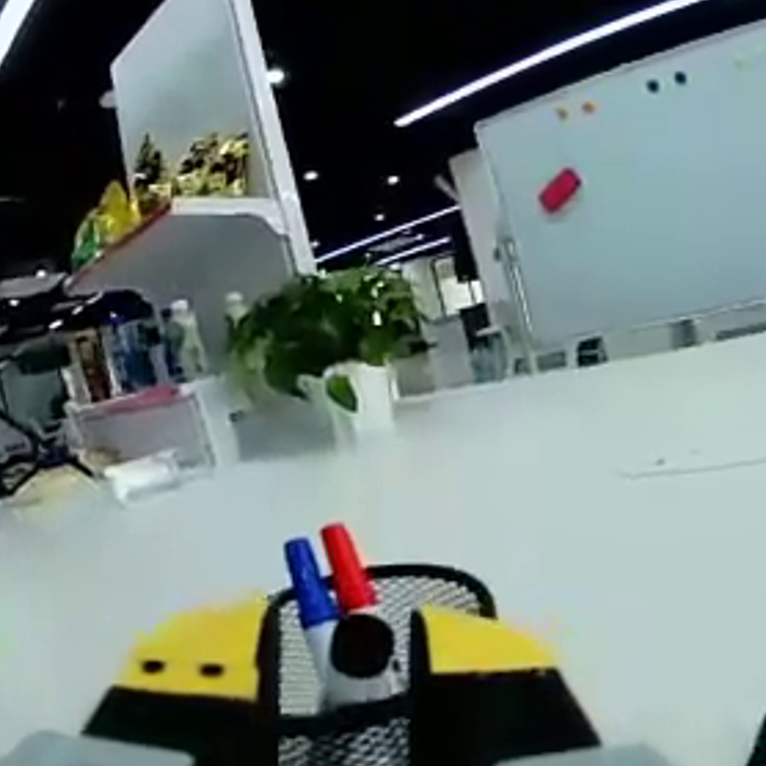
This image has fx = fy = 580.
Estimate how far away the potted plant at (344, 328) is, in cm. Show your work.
Real span ≈ 27.7 cm
Endpoints: (298, 397), (385, 269)
Apparent span = sqrt((385 - 298)^2 + (397 - 269)^2) = 155 px
Depth = focal length * real span / apparent span = 580 * 27.7 / 155 = 103.7 cm
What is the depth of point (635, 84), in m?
1.111
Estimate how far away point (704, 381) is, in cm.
66.4
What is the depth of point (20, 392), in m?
6.676
